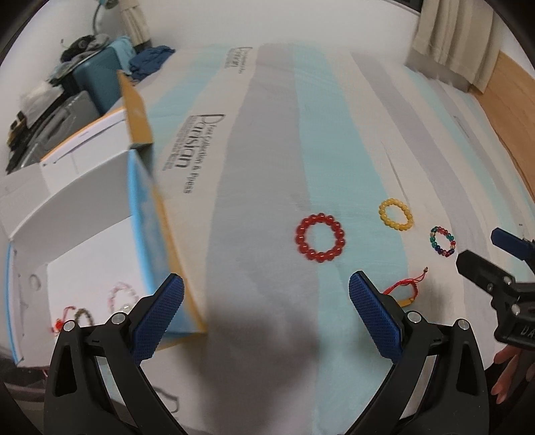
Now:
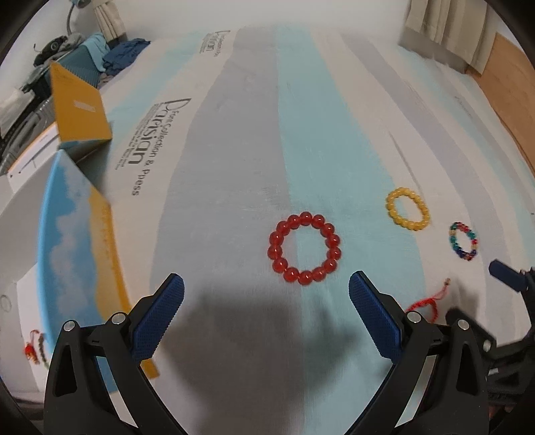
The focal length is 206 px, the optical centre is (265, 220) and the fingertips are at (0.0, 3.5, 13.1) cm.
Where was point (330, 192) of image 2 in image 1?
[339, 200]
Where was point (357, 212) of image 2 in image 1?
[358, 215]
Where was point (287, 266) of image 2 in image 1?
[308, 248]
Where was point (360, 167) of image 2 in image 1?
[361, 182]
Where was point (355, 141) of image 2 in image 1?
[359, 161]
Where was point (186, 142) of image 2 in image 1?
[227, 154]
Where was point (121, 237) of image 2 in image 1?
[176, 226]
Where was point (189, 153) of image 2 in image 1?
[230, 162]
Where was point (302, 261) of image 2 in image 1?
[318, 246]
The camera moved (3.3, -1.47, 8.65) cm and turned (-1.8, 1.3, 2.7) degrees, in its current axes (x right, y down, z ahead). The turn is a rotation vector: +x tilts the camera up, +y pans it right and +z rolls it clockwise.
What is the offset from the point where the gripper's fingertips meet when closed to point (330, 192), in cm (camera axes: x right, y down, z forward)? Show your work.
In image 1: (339, 200)
Lens distortion: small
With the camera's turn undone = (339, 200) rotated by (1.8, -1.3, -2.7) degrees = (333, 190)
Parallax in x = 333 − 330 = 3 px, too small to triangulate
Depth by eye ≈ 23.0 cm
Right of the camera ≈ 7.5 cm
Down from the camera ≈ -3.2 cm
From the fingertips = (right, down, depth) − fingertips = (7.5, -3.2, 23.0) − (0.0, 3.5, 13.1) = (7.5, -6.7, 9.9) cm
Between the fingers? no
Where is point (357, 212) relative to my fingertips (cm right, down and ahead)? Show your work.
In image 1: (358, 215)
Lens distortion: small
With the camera's turn undone = (358, 215) rotated by (1.8, -1.3, -2.7) degrees = (352, 204)
Parallax in y = 204 − 212 = -8 px, too small to triangulate
Depth by eye ≈ 21.7 cm
Right of the camera ≈ 10.3 cm
Down from the camera ≈ -0.8 cm
From the fingertips = (right, down, depth) − fingertips = (10.3, -0.8, 21.7) − (0.0, 3.5, 13.1) = (10.3, -4.3, 8.6) cm
Between the fingers? no
